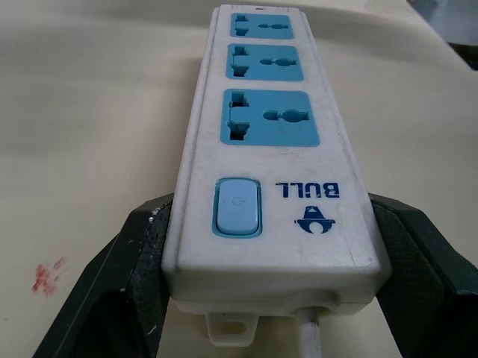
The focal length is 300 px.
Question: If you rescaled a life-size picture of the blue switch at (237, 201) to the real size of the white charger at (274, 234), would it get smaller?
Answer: No

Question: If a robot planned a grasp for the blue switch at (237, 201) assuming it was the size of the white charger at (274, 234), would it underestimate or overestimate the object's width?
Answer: Overestimate

